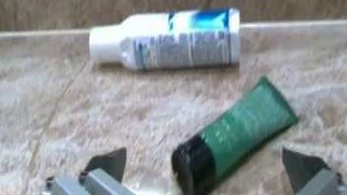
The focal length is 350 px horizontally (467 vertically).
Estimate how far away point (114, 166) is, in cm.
18.4
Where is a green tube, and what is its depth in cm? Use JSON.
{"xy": [234, 132], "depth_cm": 22.6}
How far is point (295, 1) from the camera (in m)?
0.37
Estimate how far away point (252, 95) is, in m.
0.26
